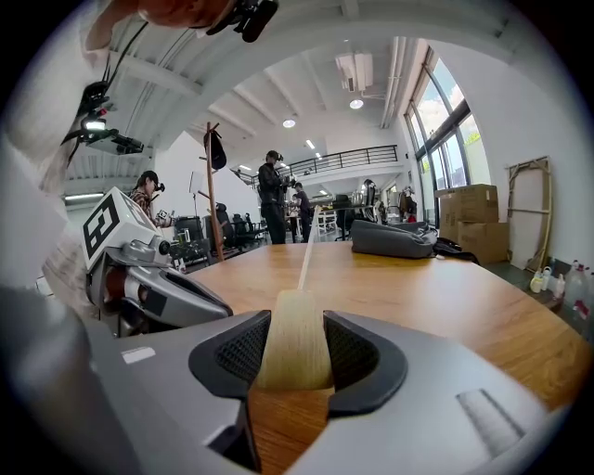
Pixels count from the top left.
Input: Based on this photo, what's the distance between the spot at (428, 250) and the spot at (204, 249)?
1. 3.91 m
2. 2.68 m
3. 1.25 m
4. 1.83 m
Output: 4
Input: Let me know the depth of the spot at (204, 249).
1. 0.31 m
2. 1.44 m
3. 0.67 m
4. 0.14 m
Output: 2
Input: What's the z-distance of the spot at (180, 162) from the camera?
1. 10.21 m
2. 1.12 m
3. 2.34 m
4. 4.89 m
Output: 3
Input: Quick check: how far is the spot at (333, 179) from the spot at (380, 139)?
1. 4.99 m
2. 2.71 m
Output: 2
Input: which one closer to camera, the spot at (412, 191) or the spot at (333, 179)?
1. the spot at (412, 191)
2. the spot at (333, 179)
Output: 1
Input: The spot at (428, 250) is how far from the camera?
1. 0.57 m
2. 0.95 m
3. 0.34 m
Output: 3
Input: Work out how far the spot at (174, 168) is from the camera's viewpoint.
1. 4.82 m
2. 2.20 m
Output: 2
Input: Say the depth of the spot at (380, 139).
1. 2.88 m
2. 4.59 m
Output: 2
